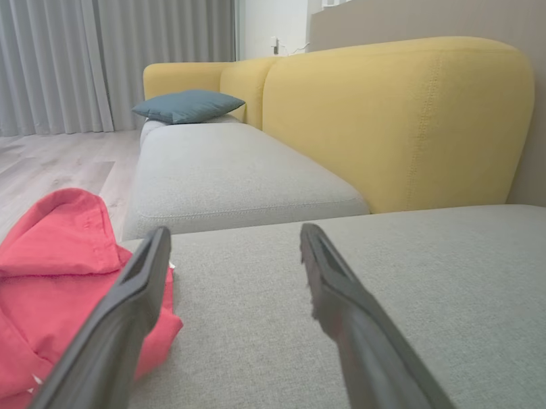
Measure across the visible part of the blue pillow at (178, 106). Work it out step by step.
Physical size: about 64.8 cm
Edges: (132, 109), (244, 104)
Size in the image = sqrt((244 - 132)^2 + (109 - 104)^2) = 112 px
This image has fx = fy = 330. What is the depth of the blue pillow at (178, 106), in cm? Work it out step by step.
Depth = focal length * physical size / size in the image = 330 * 64.8 / 112 = 190.9 cm
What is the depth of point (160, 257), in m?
0.093
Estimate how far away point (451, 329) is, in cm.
30.6
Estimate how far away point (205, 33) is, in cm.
350.7
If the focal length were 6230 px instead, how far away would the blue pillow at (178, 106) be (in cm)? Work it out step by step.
Depth = focal length * physical size / size in the image = 6230 * 64.8 / 112 = 3604.5 cm
